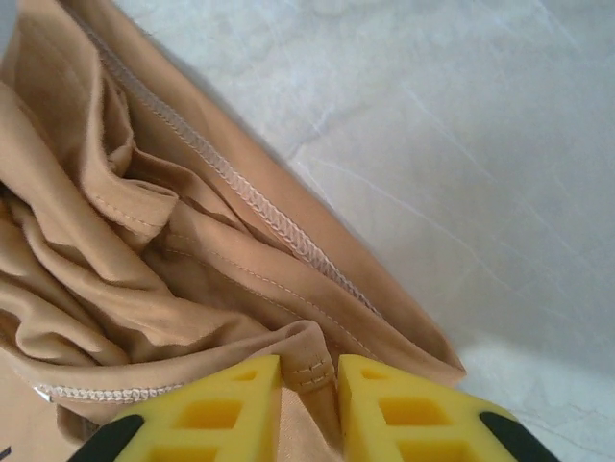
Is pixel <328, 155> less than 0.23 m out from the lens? yes
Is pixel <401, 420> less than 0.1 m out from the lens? yes
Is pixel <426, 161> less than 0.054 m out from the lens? no
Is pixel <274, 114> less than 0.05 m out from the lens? no
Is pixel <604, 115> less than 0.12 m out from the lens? yes
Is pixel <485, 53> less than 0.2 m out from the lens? yes
